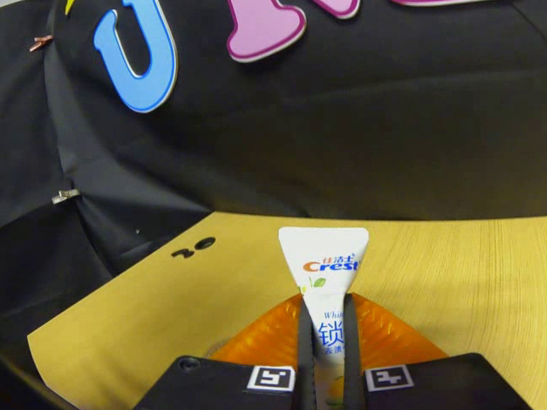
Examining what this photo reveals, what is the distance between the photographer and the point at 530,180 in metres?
0.222

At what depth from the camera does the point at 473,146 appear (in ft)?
0.794

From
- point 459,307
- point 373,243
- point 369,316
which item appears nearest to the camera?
point 369,316

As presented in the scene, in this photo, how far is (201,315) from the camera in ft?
1.241

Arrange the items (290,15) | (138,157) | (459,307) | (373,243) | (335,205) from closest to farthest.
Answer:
(459,307) < (290,15) < (373,243) < (335,205) < (138,157)

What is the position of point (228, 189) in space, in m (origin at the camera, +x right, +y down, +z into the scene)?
(-0.101, -0.036, 0.598)

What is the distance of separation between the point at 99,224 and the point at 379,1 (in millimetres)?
1073

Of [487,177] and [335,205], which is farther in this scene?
[335,205]

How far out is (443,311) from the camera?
224 millimetres

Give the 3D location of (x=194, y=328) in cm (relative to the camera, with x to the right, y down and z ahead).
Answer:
(-12.2, 20.4, 35.1)

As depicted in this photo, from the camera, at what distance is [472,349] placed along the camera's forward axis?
164mm

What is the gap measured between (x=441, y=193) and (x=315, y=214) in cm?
23.8

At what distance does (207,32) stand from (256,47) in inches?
3.74

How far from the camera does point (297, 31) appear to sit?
0.829ft

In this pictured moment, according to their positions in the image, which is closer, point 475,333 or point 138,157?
point 475,333

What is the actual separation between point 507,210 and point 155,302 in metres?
0.596

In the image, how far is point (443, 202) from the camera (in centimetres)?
32.6

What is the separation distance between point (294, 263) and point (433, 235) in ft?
0.977

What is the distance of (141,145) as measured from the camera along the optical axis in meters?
0.656

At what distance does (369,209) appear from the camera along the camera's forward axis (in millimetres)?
418

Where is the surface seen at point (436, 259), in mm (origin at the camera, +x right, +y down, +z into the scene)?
(204, 87, 301)

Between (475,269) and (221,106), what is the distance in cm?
44.4

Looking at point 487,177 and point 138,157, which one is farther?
point 138,157
